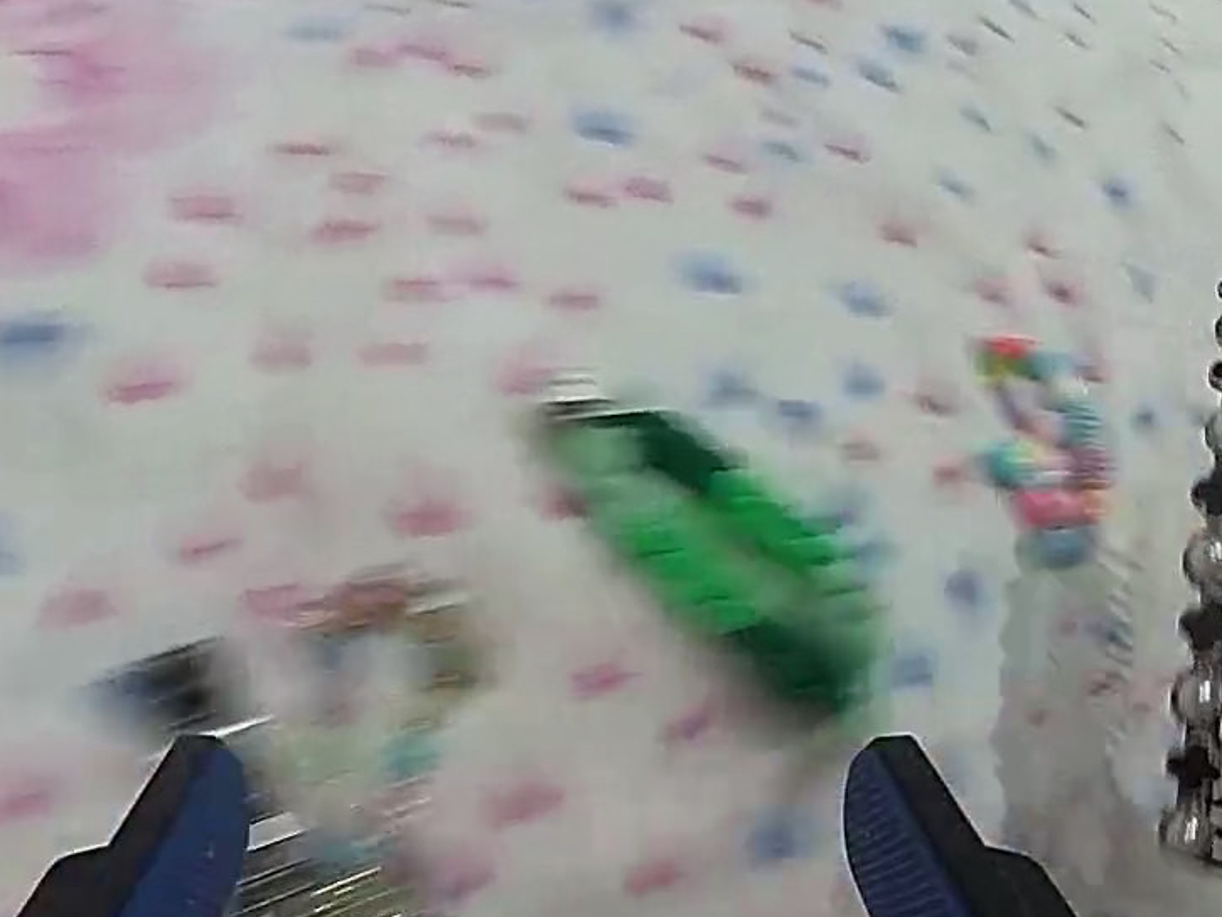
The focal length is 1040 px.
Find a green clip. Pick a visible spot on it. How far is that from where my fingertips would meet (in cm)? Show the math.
Where the fingertips would meet: at (539, 749), depth ≈ 13.1 cm
Green clip: at (730, 555), depth ≈ 20.0 cm
Forward = object depth - fingertip depth = 20.0 - 13.1 = 6.9 cm
Right of the fingertips ≈ 3.7 cm
Down from the fingertips ≈ -2.0 cm
Straight-line distance = √(forward² + right² + down²) = √(6.9² + 3.7² + (-2.0)²) = 8.1 cm
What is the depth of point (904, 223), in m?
0.274
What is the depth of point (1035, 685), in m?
0.215
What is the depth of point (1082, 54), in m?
0.366
